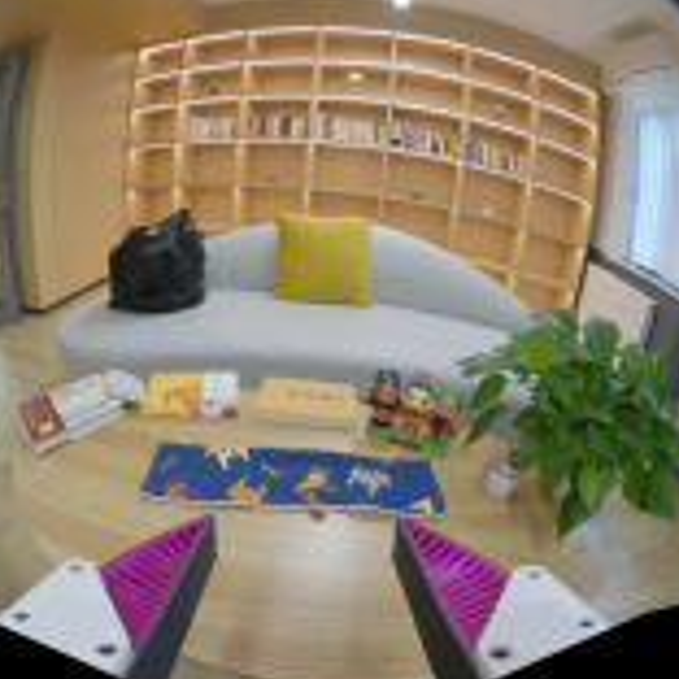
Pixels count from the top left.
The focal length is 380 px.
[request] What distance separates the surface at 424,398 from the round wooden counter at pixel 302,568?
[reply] 0.38 m
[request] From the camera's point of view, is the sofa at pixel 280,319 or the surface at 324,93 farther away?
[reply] the surface at 324,93
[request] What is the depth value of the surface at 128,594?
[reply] 0.08 m
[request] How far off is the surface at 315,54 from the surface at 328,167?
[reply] 0.96 m
